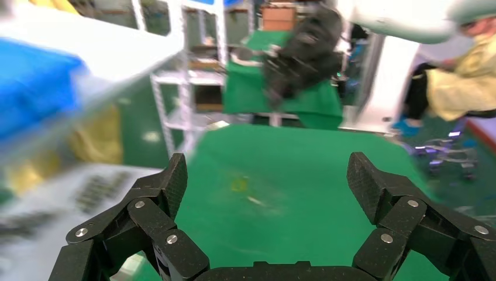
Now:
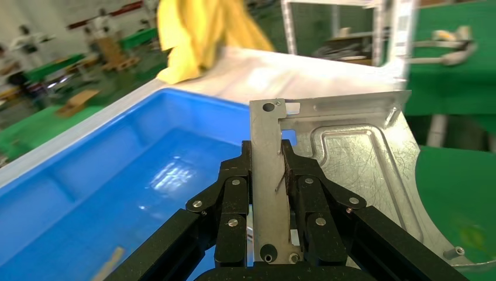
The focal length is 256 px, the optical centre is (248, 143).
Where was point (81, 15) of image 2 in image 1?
out of view
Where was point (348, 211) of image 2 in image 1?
on the gripper
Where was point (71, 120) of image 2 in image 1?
out of view
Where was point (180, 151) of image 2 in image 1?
out of view
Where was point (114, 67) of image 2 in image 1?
out of view
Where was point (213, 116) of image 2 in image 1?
out of view
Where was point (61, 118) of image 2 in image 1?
out of view
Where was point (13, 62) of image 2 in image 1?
out of view
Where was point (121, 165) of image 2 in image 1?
out of view
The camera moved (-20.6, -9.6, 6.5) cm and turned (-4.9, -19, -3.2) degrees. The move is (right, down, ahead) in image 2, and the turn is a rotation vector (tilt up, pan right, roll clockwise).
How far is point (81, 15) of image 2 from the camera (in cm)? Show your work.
In image 1: out of view, so can't triangulate
Estimated depth ≈ 375.5 cm
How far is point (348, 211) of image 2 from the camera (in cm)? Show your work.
In image 1: it moves with the camera, so can't triangulate
Estimated depth ≈ 10.4 cm
